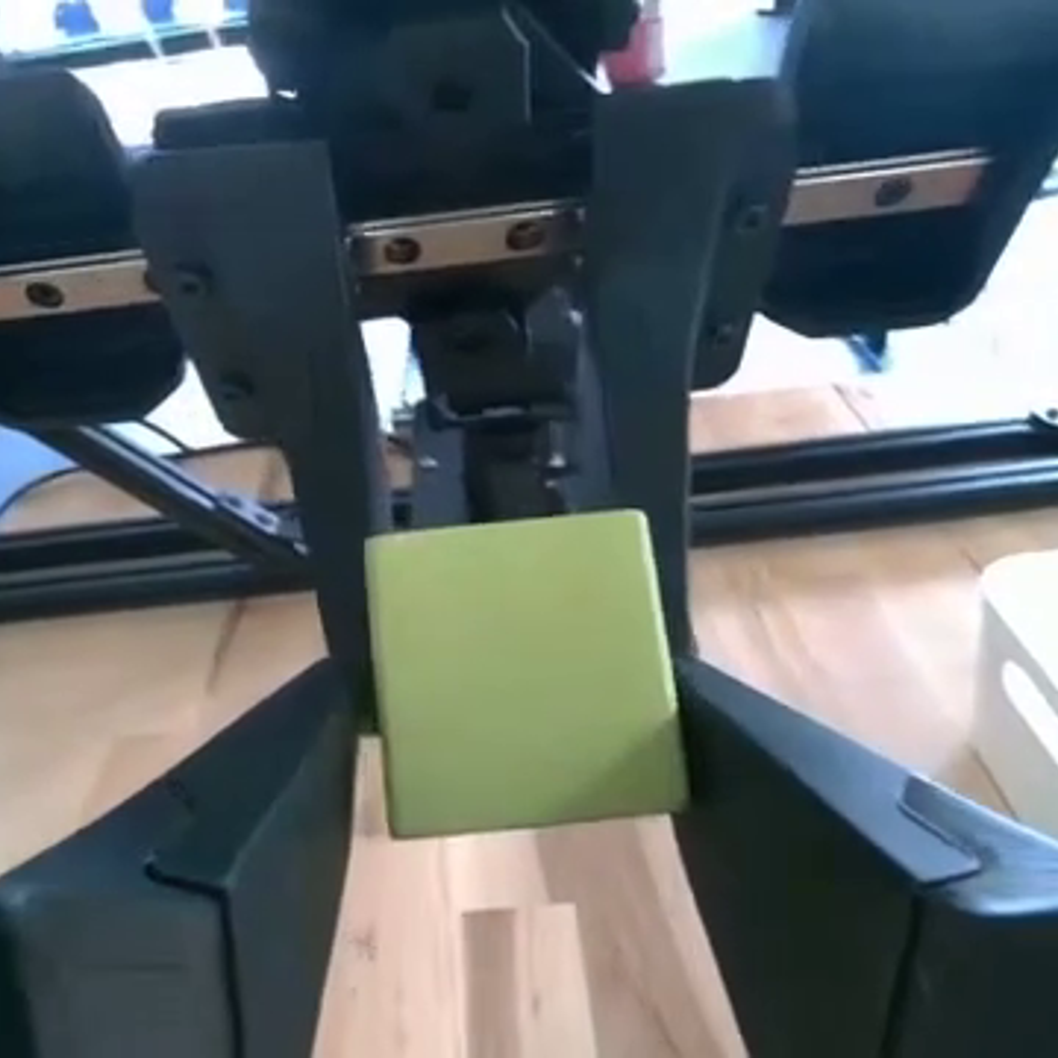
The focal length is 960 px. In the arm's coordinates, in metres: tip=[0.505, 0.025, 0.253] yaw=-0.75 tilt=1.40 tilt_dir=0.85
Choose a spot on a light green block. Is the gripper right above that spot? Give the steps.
Light green block: at (518, 633)
Spot straight below the gripper: (521, 692)
Gap right in the image ≈ 0.001 m
Gap up in the image ≈ -0.004 m
Image right, in the arm's axes = (cos(yaw), sin(yaw)) = (cos(-0.75), sin(-0.75)) = (0.732, -0.682)
Image up, in the arm's axes = (-sin(yaw), cos(yaw)) = (0.682, 0.732)
Move = gap right × image right + gap up × image up = 0.001 × (0.732, -0.682) + (-0.004) × (0.682, 0.732) = (-0.002, -0.004) m
Target = tip + move = (0.505, 0.025) + (-0.002, -0.004) = (0.503, 0.021) m
Length of the move = √((-0.002)² + (-0.004)²) = 0.004 m
Lined up (within 0.02 m)? 0.004 < 0.02, so yes
